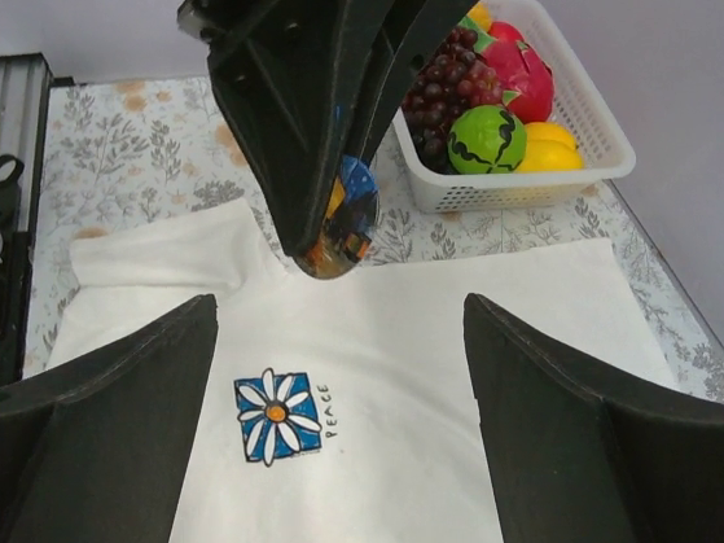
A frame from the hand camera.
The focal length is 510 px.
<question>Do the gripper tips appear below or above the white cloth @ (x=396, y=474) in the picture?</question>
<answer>above</answer>
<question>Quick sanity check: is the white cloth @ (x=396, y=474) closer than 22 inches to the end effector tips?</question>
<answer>yes</answer>
